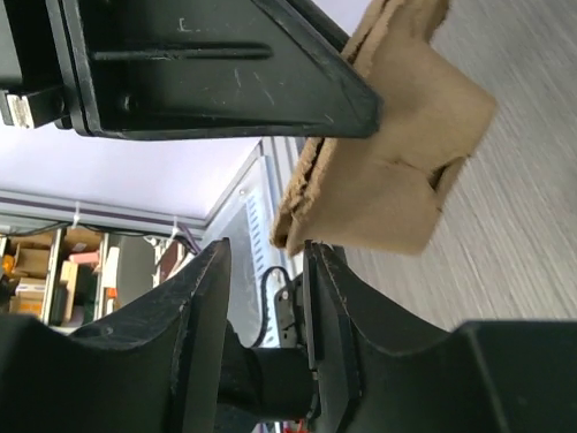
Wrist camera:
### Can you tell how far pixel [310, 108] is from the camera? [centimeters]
About 12.2 centimeters from the camera.

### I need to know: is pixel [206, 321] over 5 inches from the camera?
No.

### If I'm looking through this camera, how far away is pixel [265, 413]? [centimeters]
Somewhere near 37.0 centimeters.

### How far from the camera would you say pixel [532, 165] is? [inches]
Estimated at 10.5 inches.

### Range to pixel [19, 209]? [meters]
I'd estimate 0.604 meters.

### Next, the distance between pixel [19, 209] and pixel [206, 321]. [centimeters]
Roughly 61.6 centimeters.

